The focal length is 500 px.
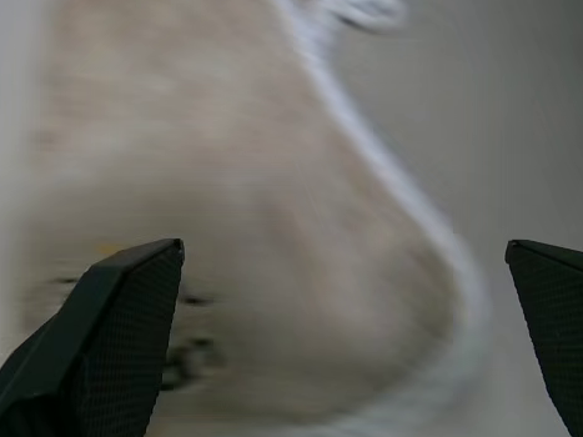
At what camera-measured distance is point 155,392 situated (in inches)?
3.42

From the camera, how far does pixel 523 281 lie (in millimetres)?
99

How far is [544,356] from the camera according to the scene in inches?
3.58

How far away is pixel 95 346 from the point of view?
64 millimetres

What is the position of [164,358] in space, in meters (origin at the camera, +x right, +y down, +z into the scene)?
(-0.024, 0.026, 0.092)

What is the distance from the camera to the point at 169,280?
3.77 inches

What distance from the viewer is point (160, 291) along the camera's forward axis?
90 millimetres

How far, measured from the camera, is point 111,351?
0.225 feet

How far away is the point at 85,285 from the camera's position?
0.244 feet

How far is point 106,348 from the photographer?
0.219ft
